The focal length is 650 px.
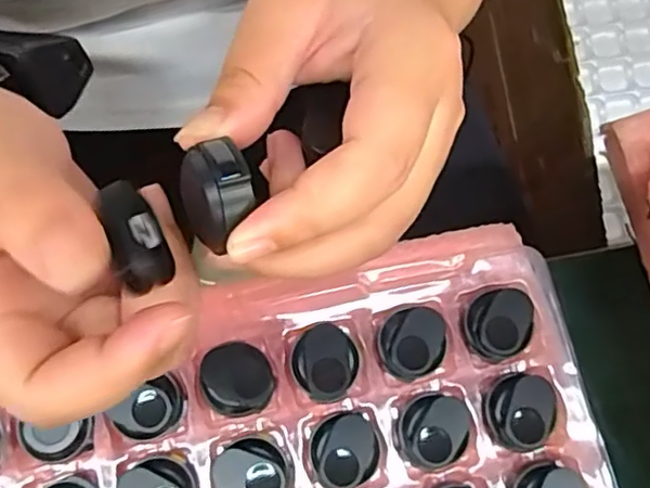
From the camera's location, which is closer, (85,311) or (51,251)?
(51,251)

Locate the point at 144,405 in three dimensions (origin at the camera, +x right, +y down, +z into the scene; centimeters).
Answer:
(-7.0, 6.3, 25.4)

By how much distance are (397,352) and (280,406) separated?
5.3cm

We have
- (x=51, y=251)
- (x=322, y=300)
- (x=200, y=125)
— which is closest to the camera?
(x=51, y=251)

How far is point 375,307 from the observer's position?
0.275 meters

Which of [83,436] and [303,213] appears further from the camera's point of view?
[83,436]

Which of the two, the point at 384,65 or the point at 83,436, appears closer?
the point at 384,65

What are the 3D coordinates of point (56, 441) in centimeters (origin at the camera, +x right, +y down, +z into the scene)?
(-10.7, 7.9, 25.9)

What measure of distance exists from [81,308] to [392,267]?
0.496 feet

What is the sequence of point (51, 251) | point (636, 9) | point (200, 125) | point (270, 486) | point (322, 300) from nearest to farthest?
point (51, 251), point (200, 125), point (270, 486), point (322, 300), point (636, 9)

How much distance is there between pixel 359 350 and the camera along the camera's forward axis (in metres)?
0.274

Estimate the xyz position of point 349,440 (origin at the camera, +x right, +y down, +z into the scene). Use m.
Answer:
(0.010, 0.078, 0.259)

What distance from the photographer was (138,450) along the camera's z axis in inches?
10.37

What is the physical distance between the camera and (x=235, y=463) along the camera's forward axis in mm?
253

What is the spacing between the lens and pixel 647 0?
822 mm

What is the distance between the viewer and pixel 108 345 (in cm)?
15.2

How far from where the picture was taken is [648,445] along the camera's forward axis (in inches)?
12.23

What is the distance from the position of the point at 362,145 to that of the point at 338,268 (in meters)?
0.038

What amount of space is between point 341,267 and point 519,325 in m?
0.117

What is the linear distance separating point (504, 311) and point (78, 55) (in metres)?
0.210

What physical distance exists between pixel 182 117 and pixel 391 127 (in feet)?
0.720

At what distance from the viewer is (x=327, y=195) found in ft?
0.524

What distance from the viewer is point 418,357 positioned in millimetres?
262
